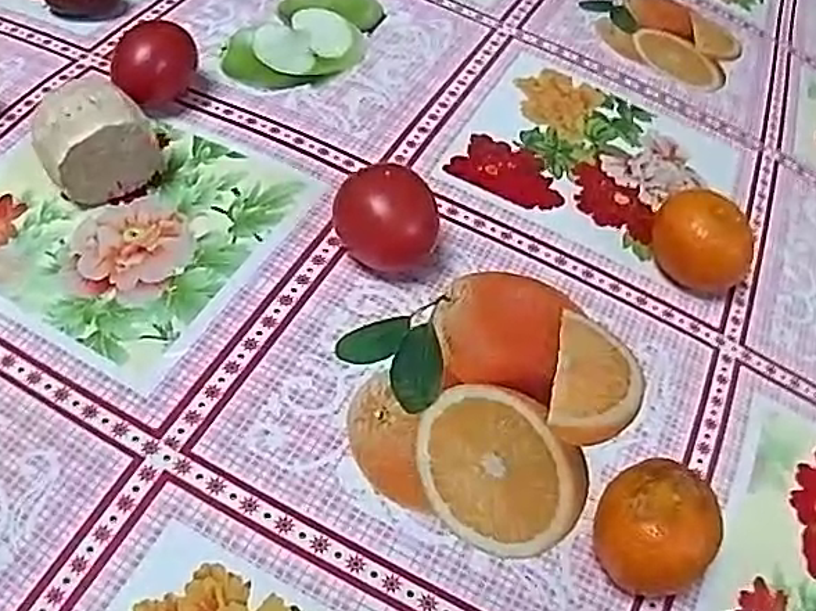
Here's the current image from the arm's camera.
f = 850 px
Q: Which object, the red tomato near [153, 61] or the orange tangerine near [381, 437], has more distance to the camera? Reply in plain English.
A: I'd go with the red tomato.
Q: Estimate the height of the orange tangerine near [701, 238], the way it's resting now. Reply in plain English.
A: It stands 23mm high.
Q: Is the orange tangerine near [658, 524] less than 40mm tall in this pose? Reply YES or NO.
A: YES.
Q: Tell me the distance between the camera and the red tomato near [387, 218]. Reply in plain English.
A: 229mm or so.
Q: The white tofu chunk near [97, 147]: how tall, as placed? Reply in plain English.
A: It stands 28mm high.
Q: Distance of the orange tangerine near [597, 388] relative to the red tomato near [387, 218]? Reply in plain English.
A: I'd say 74mm.
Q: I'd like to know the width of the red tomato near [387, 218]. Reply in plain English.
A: I'd put it at 29mm.
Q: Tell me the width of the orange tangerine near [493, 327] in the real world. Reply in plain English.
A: Probably around 36mm.
